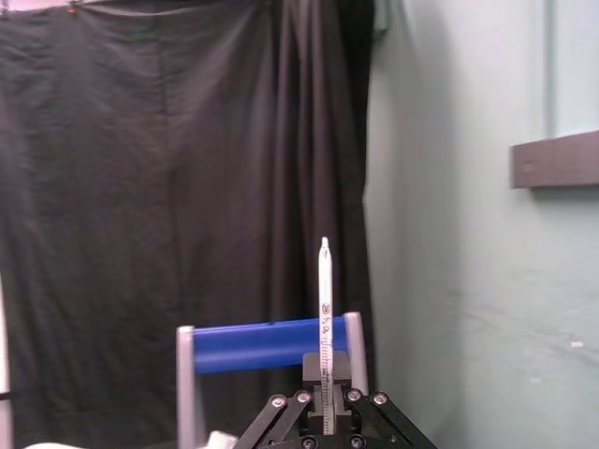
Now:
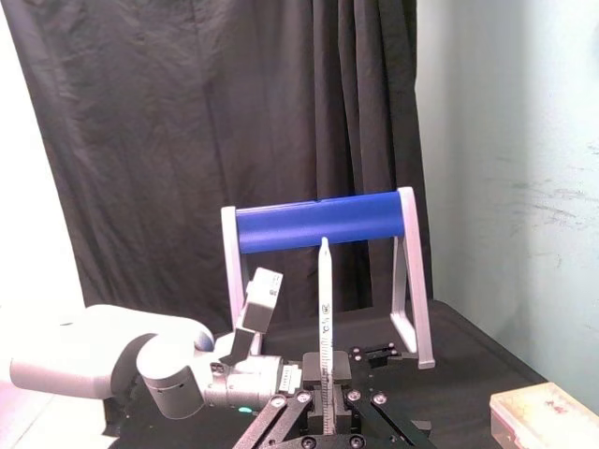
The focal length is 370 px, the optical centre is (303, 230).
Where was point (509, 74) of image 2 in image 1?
[444, 196]
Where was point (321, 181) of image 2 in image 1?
[276, 279]
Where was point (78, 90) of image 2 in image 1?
[37, 163]
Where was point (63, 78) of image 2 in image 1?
[23, 149]
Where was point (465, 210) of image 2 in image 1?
[408, 305]
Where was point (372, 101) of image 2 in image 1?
[326, 211]
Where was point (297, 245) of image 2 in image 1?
[250, 366]
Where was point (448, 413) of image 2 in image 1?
out of view
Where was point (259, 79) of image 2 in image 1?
[223, 171]
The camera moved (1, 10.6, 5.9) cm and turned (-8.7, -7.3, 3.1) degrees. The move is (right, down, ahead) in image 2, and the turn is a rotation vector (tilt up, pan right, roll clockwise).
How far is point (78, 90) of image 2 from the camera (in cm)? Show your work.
Same point in image 1: (37, 163)
Lens distortion: small
Corrected for the turn = (37, 163) rotated by (8.7, 7.3, -3.1) degrees = (91, 124)
Parallax in y = 124 - 90 = 34 px
Pixels from centre = 124 - 230 = -106 px
Depth = (focal length · move down - pixels from centre · move ahead) / parallax = (370 · 10.6 - (-106) · 5.9) / 34 = (3922 - (-625.4)) / 34 = 4547.4 / 34 = 133.7 cm
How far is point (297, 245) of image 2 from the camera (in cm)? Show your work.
Same point in image 1: (250, 366)
Lens distortion: small
Corrected for the turn = (250, 366) rotated by (8.7, 7.3, -3.1) degrees = (304, 305)
Parallax in y = 305 - 245 = 60 px
Pixels from centre = 305 - 230 = 75 px
Depth = (focal length · move down - pixels from centre · move ahead) / parallax = (370 · 10.6 - 75 · 5.9) / 60 = (3922 - 442.5) / 60 = 3479.5 / 60 = 58.0 cm
